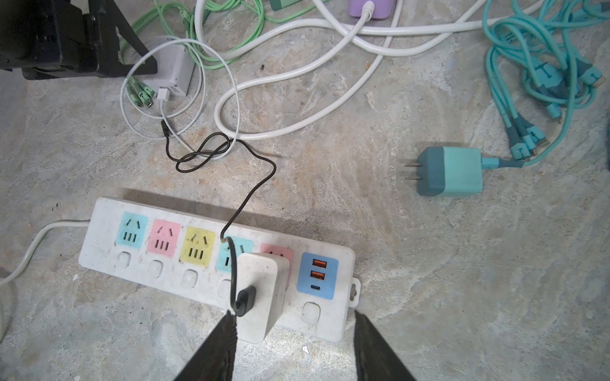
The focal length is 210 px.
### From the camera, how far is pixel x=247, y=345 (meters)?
0.227 metres

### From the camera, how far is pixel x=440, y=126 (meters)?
0.229 metres

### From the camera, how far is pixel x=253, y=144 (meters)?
0.264 metres

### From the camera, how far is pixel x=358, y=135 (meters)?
0.243 metres

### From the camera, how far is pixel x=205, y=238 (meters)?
0.223 metres

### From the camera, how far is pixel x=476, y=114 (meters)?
0.224 metres

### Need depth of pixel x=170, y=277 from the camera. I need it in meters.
0.222 metres

